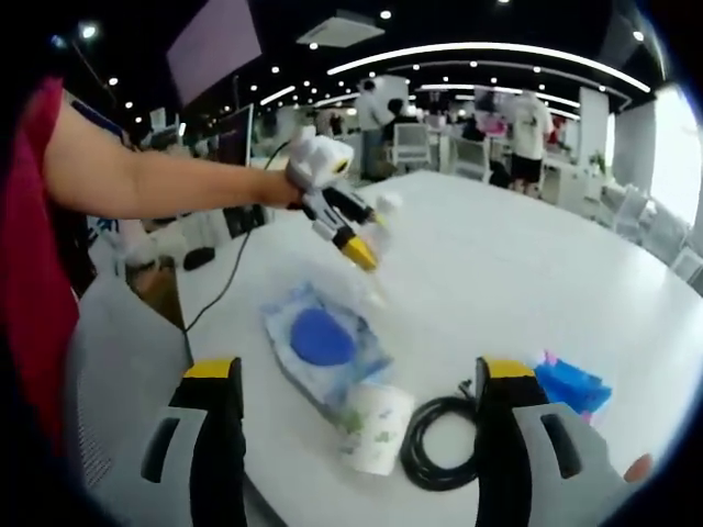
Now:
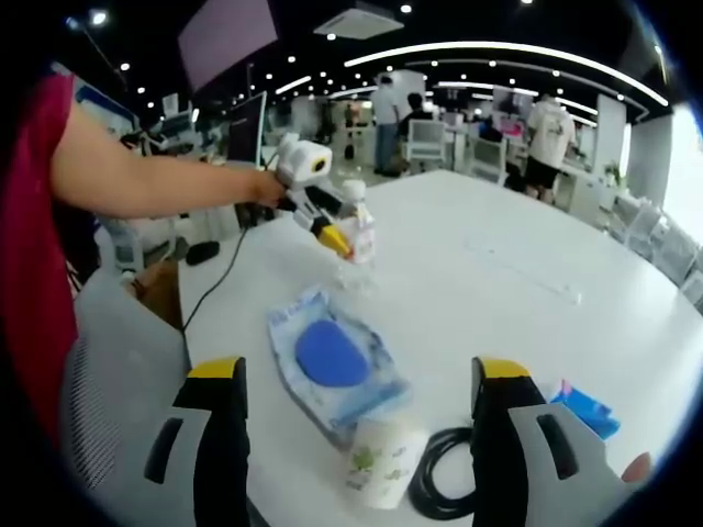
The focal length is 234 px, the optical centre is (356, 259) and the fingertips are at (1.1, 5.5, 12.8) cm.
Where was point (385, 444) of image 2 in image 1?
[372, 407]
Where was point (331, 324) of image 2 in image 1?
[320, 311]
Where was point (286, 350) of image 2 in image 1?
[280, 336]
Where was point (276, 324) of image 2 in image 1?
[271, 314]
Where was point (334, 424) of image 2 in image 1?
[325, 398]
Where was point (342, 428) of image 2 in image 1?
[332, 401]
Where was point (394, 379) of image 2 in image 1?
[380, 356]
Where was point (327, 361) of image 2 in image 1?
[318, 343]
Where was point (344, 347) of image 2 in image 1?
[333, 330]
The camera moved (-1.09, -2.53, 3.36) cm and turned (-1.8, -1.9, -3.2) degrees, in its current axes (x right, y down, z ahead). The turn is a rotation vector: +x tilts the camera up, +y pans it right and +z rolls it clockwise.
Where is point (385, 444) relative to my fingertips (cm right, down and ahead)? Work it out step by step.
Same point in image 1: (372, 407)
Lens distortion: too large to triangulate
Depth ≈ 14.0 cm
Right of the camera ≈ 2.3 cm
Down from the camera ≈ 14.6 cm
Offset = (right, down, depth) - fingertips = (2.3, 14.6, 14.0) - (1.1, 5.5, 12.8) = (1.2, 9.1, 1.2) cm
Would closing now pinch that exact spot? no
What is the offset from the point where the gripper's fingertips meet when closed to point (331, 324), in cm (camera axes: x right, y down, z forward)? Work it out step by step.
Same point in image 1: (320, 311)
Lens distortion: small
Without the rotation = (320, 311) rotated by (1.8, 1.9, 3.2) degrees = (325, 301)
Disparity in y = 301 - 324 = -23 px
Pixels from centre = 301 - 259 = 42 px
Depth = (focal length * move down - pixels from centre * move ahead) / disparity = (234 * (-2.53) - 42 * 3.36) / (-23) = (-592.02 - 141.12) / (-23) = -733.14 / (-23) = 31.9 cm
Right of the camera ≈ -3.5 cm
Down from the camera ≈ 9.2 cm
Offset = (right, down, depth) - fingertips = (-3.5, 9.2, 31.9) - (1.1, 5.5, 12.8) = (-4.6, 3.7, 19.1) cm
Would closing now pinch that exact spot? no
